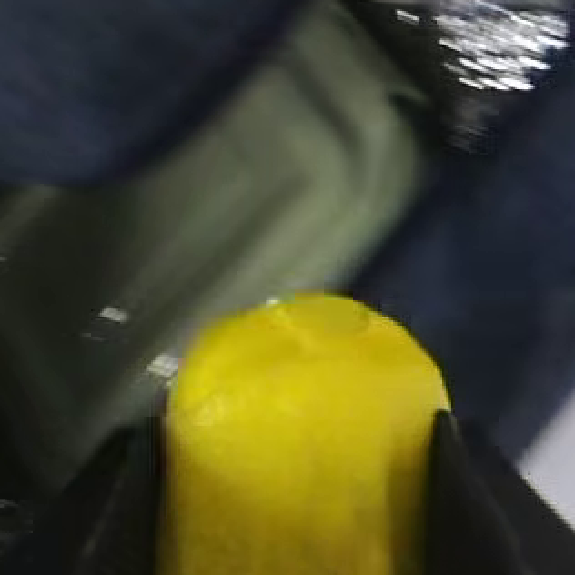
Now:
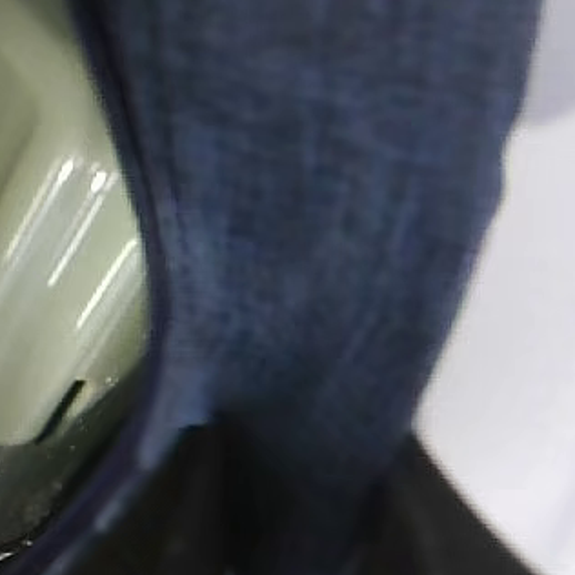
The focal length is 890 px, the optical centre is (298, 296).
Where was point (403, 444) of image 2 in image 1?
on the gripper
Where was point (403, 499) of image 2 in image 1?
on the gripper
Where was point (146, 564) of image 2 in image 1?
on the gripper
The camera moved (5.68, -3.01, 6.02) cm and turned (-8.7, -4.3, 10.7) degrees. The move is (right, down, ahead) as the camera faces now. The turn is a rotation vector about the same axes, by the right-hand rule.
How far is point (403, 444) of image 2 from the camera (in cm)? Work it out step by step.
Match in image 1: it moves with the camera, so can't triangulate
Depth ≈ 10.9 cm
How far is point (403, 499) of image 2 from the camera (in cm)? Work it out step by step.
Match in image 1: it moves with the camera, so can't triangulate
Depth ≈ 9.5 cm
